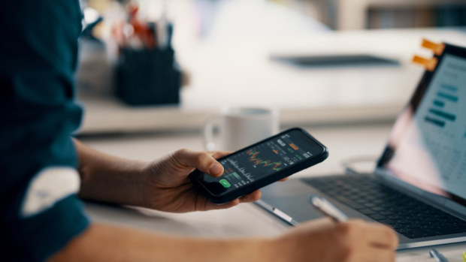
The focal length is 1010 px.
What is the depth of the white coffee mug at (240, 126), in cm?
161.5
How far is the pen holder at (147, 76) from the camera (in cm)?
192.4
